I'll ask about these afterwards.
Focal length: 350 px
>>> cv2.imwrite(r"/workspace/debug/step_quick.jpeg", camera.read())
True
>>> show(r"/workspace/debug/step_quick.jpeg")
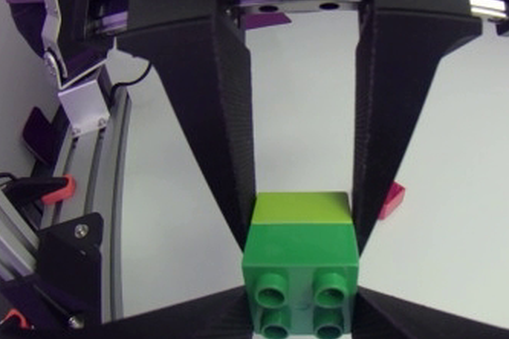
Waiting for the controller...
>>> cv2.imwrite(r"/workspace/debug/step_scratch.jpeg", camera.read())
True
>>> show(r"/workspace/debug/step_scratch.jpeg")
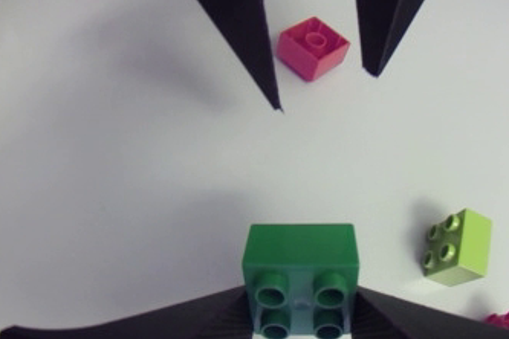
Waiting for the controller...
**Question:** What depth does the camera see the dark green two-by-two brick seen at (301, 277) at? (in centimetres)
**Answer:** About 10.0 cm

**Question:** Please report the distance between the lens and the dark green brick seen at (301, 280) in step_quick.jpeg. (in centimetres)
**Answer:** About 9.2 cm

